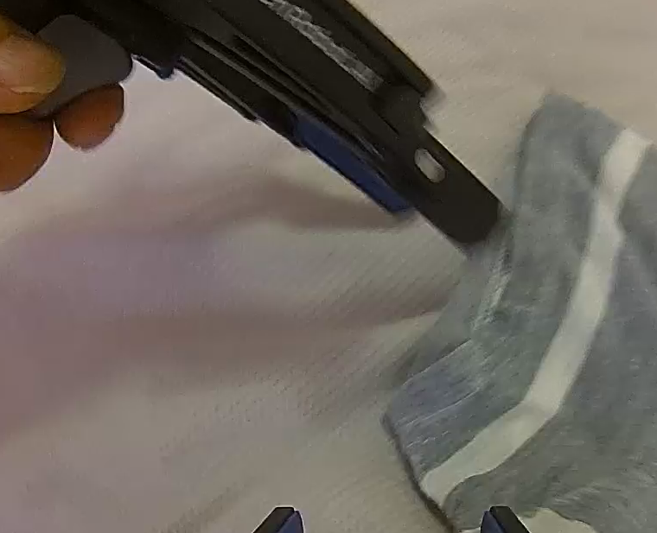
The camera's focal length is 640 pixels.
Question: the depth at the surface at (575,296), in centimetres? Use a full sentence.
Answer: The distance between the camera and the surface at (575,296) comes out to 17.4 cm.

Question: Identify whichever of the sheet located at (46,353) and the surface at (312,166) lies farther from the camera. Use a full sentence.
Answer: In this photo, of the sheet located at (46,353) and the surface at (312,166), the more distant one is the surface at (312,166).

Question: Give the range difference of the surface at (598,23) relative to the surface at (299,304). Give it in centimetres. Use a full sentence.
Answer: Along the depth axis, the surface at (598,23) lies beyond the surface at (299,304) by 6.8 cm.

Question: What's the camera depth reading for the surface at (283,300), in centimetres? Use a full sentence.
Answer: In camera coordinates, the surface at (283,300) has a depth of 19.4 cm.

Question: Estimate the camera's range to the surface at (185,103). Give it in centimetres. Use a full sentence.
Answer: The surface at (185,103) sits 27.1 cm from the camera.

